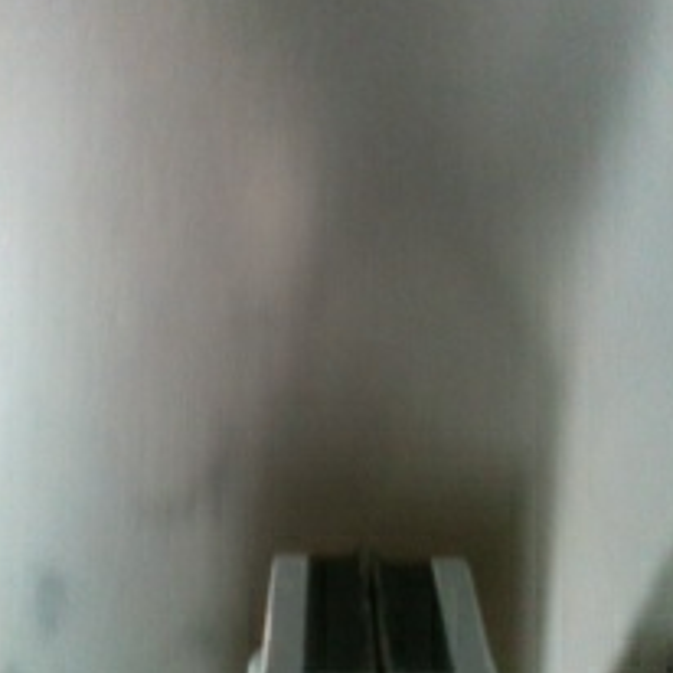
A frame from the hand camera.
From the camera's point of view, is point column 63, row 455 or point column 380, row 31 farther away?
Point column 63, row 455 is deeper.

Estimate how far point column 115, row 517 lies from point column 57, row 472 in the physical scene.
Roughly 0.014 m.

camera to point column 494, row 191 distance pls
0.098 m from the camera.

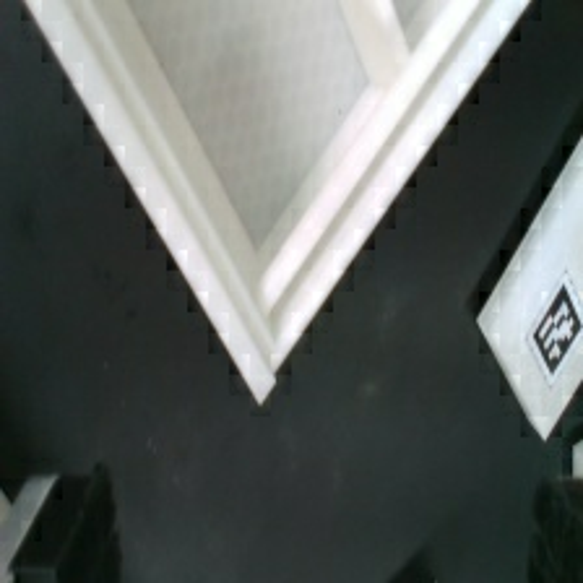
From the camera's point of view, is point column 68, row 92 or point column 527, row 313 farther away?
Point column 527, row 313 is deeper.

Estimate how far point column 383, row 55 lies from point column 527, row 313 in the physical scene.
Roughly 0.111 m.

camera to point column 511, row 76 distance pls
0.185 m from the camera.

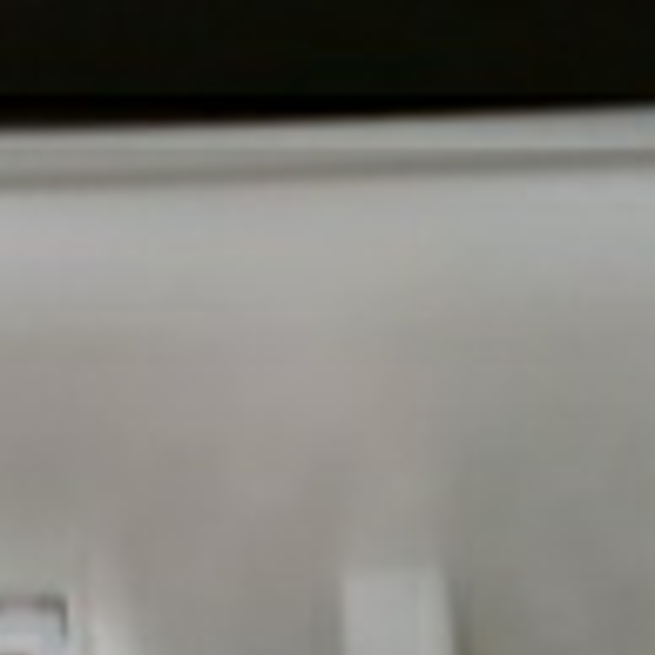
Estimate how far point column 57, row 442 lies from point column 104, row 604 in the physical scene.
Roughly 0.007 m.

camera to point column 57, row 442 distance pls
0.068 m from the camera.

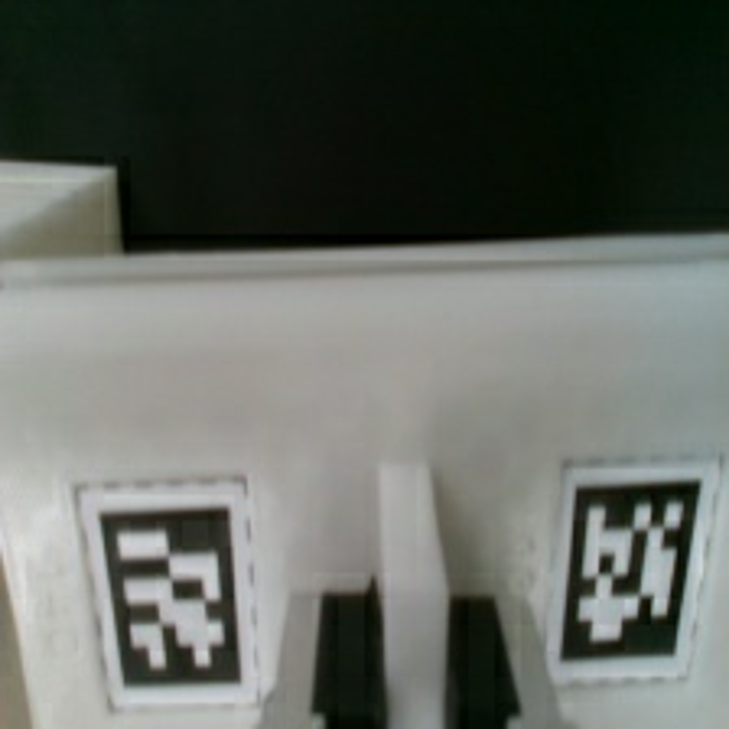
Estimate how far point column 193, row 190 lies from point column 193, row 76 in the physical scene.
Roughly 0.016 m.

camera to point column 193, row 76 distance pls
0.127 m from the camera.

